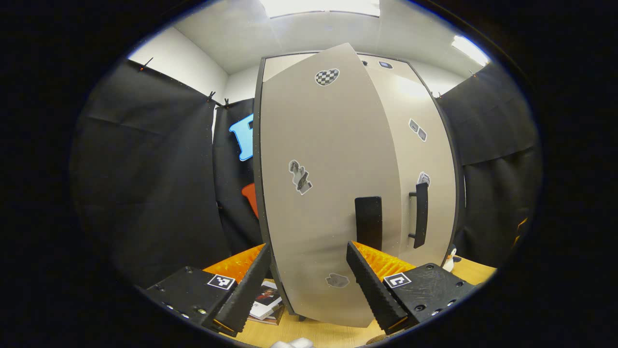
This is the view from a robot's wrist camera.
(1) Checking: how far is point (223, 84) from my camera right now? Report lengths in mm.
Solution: Somewhere near 1224 millimeters.
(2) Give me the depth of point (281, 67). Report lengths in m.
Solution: Estimated at 0.314 meters.
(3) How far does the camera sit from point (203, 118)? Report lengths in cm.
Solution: Approximately 70.5 centimeters.
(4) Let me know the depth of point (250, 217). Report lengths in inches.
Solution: Somewhere near 34.8 inches.
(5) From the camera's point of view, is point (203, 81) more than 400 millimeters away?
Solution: yes
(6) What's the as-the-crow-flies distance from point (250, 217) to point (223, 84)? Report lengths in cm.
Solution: They're about 160.7 centimeters apart.
